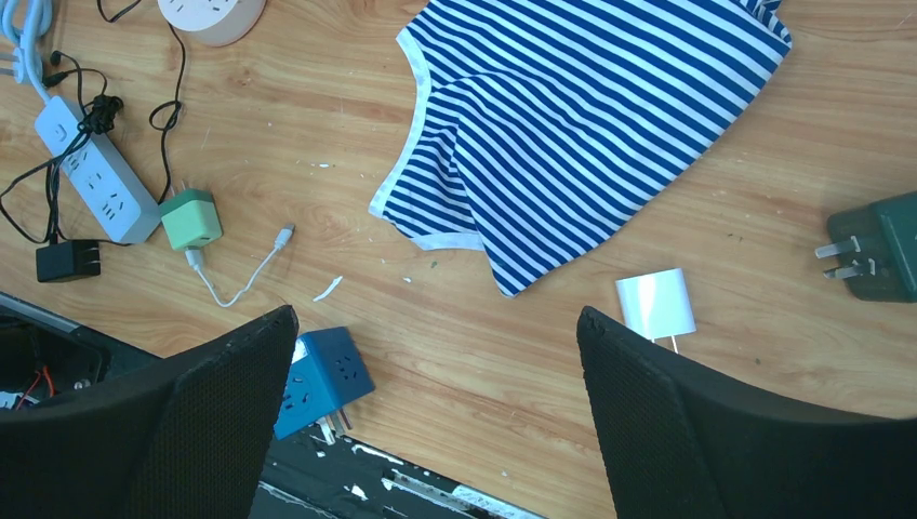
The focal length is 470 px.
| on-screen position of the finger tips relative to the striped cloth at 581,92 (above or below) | Below. |
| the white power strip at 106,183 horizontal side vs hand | Left. |
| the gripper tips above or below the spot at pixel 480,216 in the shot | Below. |
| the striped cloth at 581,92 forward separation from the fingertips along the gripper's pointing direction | 21.4 cm. |
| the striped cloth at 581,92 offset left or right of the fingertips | 9.3 cm right. |
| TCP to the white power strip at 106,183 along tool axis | 24.7 cm. |
